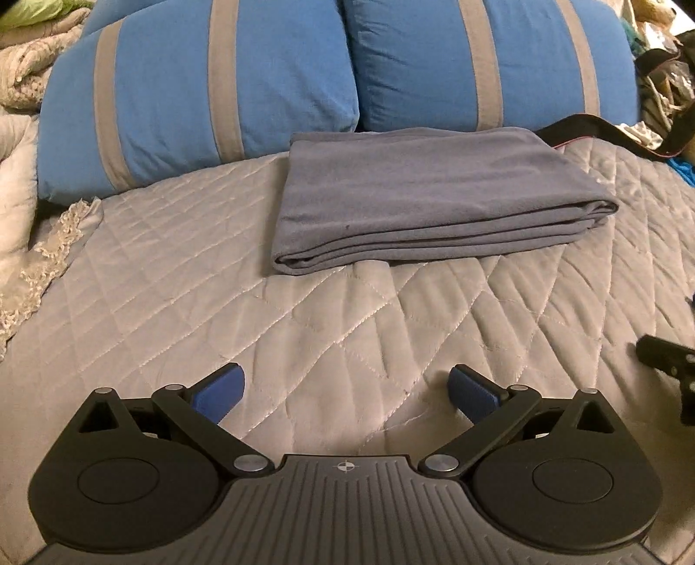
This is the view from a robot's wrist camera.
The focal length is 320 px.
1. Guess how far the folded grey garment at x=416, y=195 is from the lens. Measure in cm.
About 23.0 centimeters from the camera.
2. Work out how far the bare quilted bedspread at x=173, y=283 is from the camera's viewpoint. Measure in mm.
236 millimeters from the camera.
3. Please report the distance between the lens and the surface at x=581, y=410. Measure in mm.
Estimated at 71 millimeters.
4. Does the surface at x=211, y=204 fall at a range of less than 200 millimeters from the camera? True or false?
False.
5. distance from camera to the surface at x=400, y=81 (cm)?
Estimated at 39.0 centimeters.
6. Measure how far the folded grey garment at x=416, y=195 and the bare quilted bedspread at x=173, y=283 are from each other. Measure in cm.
My estimate is 20.2 centimeters.
